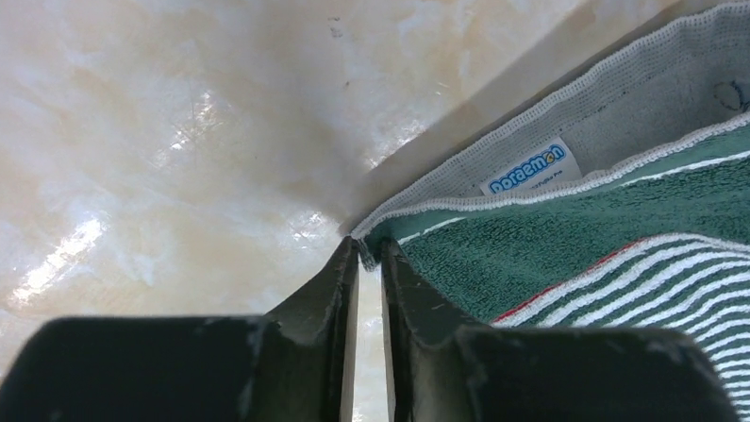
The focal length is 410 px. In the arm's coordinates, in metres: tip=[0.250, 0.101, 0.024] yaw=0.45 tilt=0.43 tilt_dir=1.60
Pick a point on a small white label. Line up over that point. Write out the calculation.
Small white label: pixel (550, 166)
Spot straight below the gripper: (365, 234)
Gap right in the image ≈ 0.070 m
Gap up in the image ≈ 0.025 m
Image right, in the arm's axes = (cos(yaw), sin(yaw)) = (cos(0.45), sin(0.45)) = (0.900, 0.435)
Image up, in the arm's axes = (-sin(yaw), cos(yaw)) = (-0.435, 0.900)
Move = gap right · image right + gap up · image up = 0.070 · (0.900, 0.435) + 0.025 · (-0.435, 0.900) = (0.052, 0.053) m
Goal = tip + move = (0.250, 0.101) + (0.052, 0.053) = (0.302, 0.154) m
Length of the move = √(0.052² + 0.053²) = 0.074 m
Lined up to begin with (within 0.02 m)? 0.074 ≥ 0.02, so no
